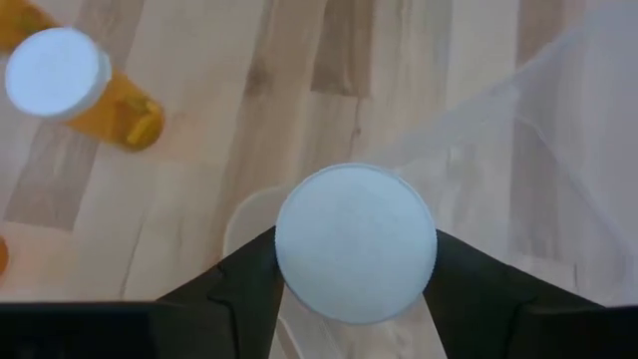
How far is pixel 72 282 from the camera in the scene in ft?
0.637

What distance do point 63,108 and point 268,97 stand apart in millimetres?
110

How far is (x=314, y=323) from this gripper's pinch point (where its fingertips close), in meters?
0.099

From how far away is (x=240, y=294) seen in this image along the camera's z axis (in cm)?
6.3

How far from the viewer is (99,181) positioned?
0.207 m

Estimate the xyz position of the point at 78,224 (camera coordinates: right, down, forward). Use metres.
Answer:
(-0.152, 0.028, 0.202)

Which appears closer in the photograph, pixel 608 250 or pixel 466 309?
pixel 466 309

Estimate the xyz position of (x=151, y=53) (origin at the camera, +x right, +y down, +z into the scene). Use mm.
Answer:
(-118, -89, 225)

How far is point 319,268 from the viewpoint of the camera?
0.087 metres

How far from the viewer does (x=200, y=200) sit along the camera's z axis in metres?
0.202

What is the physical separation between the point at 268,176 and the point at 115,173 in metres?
0.101

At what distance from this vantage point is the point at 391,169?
0.201 meters

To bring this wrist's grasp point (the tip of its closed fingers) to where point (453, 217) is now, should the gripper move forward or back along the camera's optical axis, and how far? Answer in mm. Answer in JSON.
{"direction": "forward", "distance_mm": 84}

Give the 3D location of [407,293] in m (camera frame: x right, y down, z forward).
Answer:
(0.023, 0.030, 0.085)

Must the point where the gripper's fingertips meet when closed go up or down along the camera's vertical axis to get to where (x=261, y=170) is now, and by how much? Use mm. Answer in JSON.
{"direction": "up", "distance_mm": 25}

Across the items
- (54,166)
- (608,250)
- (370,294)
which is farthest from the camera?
(54,166)

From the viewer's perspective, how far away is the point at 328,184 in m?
0.094

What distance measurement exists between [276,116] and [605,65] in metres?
0.216

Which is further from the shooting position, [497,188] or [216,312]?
[497,188]

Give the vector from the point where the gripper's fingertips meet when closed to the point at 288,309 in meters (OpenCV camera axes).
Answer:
(-0.029, 0.056, 0.077)

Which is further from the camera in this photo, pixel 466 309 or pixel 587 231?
pixel 587 231

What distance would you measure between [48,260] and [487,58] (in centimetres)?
30.8

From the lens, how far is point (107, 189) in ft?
0.675

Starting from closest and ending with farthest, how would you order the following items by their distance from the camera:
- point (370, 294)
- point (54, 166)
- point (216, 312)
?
point (216, 312), point (370, 294), point (54, 166)

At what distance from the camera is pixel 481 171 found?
0.198 meters

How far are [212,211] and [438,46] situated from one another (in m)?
0.183

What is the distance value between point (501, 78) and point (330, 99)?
0.370ft
